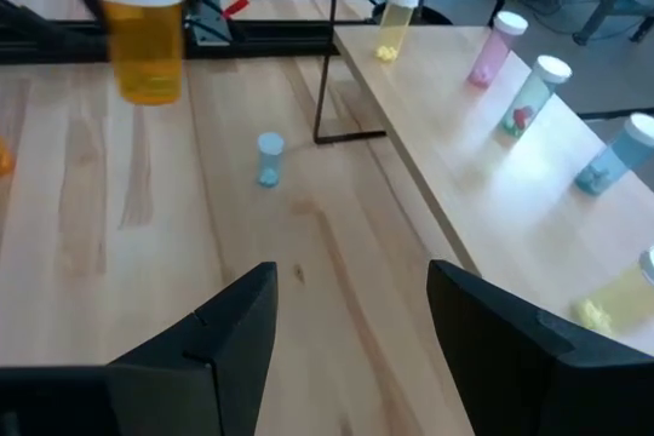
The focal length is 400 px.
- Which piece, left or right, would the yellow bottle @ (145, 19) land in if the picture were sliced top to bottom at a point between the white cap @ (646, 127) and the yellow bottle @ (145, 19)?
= left
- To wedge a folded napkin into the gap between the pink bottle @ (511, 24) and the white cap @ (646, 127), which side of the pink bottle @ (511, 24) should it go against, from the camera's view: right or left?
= right
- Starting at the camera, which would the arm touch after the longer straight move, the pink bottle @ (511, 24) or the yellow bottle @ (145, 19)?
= the pink bottle
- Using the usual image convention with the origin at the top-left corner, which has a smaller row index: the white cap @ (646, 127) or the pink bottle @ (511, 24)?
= the pink bottle
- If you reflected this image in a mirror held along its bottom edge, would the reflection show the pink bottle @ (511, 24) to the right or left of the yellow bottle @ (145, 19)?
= right
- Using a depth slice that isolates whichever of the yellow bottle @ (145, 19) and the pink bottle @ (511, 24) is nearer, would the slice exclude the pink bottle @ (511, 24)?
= yes
